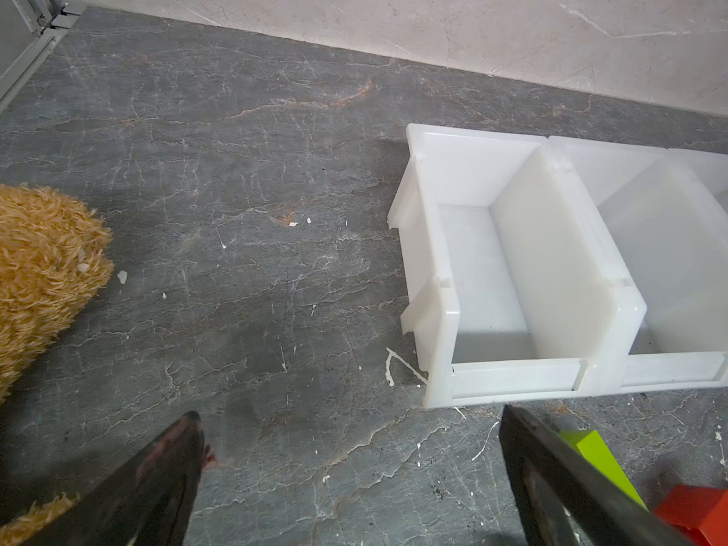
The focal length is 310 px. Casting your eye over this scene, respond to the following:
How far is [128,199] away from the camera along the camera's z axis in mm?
246

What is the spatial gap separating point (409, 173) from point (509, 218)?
0.11m

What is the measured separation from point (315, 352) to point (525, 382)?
0.14m

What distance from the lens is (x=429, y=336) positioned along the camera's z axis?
0.20 metres

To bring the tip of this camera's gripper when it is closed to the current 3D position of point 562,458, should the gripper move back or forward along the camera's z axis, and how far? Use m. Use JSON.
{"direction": "back", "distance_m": 0.029}

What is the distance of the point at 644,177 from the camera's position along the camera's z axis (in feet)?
0.90

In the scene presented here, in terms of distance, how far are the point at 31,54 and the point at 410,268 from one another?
1.472ft

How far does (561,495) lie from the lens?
0.07 m

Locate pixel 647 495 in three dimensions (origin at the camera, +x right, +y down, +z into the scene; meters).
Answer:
(0.197, 0.145, 0.223)

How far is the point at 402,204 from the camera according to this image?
254 millimetres

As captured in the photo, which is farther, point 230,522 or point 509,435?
point 230,522

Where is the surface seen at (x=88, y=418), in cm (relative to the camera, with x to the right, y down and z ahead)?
(-16.5, 8.1, 18.1)

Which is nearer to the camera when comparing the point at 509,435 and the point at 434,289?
the point at 509,435

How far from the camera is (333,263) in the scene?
0.26m

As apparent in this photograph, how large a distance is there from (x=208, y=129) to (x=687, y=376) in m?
0.44

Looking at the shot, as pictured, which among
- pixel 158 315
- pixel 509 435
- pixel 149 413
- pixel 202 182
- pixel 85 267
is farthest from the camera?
pixel 202 182

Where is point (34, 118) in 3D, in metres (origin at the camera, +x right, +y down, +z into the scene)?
(-0.298, -0.131, 0.263)

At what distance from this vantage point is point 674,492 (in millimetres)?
225

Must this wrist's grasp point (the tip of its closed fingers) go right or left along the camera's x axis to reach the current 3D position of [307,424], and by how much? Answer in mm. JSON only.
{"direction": "left", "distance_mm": 34}

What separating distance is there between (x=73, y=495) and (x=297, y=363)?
133 mm

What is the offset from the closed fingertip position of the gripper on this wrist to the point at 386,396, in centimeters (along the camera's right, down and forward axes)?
(1.8, 3.3, 12.1)

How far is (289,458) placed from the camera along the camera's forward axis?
19.1cm

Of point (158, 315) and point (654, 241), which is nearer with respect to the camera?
point (158, 315)

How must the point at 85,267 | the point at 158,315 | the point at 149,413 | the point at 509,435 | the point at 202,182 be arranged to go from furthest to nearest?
the point at 202,182, the point at 158,315, the point at 149,413, the point at 85,267, the point at 509,435

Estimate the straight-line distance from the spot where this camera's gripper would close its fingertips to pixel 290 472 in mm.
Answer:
120

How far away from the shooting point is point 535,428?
0.08m

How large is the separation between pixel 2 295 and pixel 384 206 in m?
0.25
